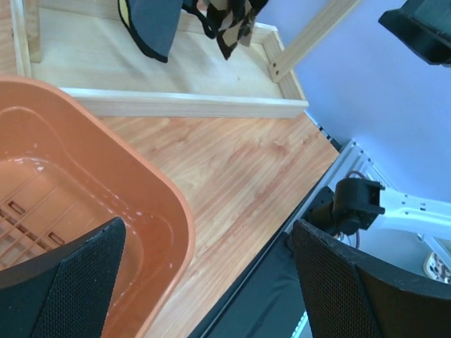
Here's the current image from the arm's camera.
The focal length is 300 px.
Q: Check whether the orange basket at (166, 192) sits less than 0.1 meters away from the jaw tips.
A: no
